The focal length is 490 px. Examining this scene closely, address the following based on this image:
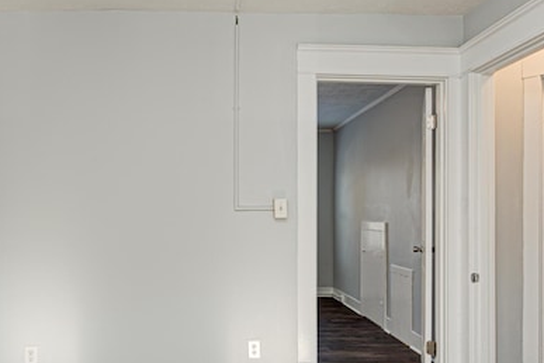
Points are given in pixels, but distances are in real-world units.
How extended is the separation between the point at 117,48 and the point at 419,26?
74.5 inches

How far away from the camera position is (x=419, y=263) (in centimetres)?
442

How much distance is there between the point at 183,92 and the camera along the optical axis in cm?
305

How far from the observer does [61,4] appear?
9.45ft

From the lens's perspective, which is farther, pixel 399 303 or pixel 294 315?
pixel 399 303

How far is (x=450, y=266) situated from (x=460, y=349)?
51cm

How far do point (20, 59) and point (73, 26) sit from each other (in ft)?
1.29

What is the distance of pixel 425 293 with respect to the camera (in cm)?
334

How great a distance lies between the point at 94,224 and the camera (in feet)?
9.57

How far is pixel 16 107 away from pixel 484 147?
2.85 m

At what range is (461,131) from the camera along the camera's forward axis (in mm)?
3213

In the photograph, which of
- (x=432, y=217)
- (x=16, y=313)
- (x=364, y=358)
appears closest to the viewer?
(x=16, y=313)

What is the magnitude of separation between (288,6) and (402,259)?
9.10 feet

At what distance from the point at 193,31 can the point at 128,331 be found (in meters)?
1.90

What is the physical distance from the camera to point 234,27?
3.11 meters

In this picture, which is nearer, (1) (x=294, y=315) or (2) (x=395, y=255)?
(1) (x=294, y=315)

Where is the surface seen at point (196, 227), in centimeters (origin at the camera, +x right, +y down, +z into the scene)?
(-48, 29, 300)

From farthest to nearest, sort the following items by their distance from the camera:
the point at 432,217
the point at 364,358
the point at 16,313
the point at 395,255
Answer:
the point at 395,255 → the point at 364,358 → the point at 432,217 → the point at 16,313

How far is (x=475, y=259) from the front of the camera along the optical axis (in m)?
3.09

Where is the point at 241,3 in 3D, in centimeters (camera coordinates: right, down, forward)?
(-19, -105, 297)

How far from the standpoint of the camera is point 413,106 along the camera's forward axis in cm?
459

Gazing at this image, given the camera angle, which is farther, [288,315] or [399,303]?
[399,303]

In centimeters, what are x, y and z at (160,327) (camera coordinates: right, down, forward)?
(-69, 90, 292)
